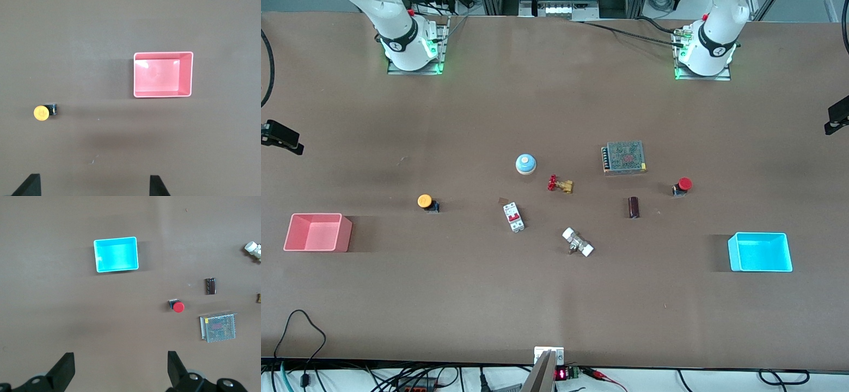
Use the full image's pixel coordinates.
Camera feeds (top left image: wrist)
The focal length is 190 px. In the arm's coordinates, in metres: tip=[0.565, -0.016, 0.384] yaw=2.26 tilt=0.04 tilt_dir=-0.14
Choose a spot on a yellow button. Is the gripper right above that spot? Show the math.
Yellow button: pixel (43, 113)
Spot straight below the gripper: (108, 113)
Offset right in the image: about -0.165 m
Offset up in the image: about 0.014 m
Image right, in the arm's axes = (cos(yaw), sin(yaw)) = (cos(2.26), sin(2.26)) = (-0.636, 0.772)
Image up, in the arm's axes = (-sin(yaw), cos(yaw)) = (-0.772, -0.636)
Move = offset right * image right + offset up * image up = -0.165 * (-0.636, 0.772) + 0.014 * (-0.772, -0.636) = (0.094, -0.136) m
Goal = tip + move = (0.565, -0.016) + (0.094, -0.136) = (0.659, -0.152) m
Distance to move = sqrt(0.094^2 + (-0.136)^2) = 0.165 m
Lined up (within 0.02 m)? 0.165 >= 0.02, so no
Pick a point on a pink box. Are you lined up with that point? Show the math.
Pink box: pixel (163, 74)
Spot straight below the gripper: (108, 113)
Offset right in the image: about 0.157 m
Offset up in the image: about 0.109 m
Image right, in the arm's axes = (cos(yaw), sin(yaw)) = (cos(2.26), sin(2.26)) = (-0.636, 0.772)
Image up, in the arm's axes = (-sin(yaw), cos(yaw)) = (-0.772, -0.636)
Move = offset right * image right + offset up * image up = 0.157 * (-0.636, 0.772) + 0.109 * (-0.772, -0.636) = (-0.184, 0.052) m
Goal = tip + move = (0.565, -0.016) + (-0.184, 0.052) = (0.381, 0.036) m
Distance to move = sqrt((-0.184)^2 + 0.052^2) = 0.191 m
Lined up (within 0.02 m)? 0.191 >= 0.02, so no
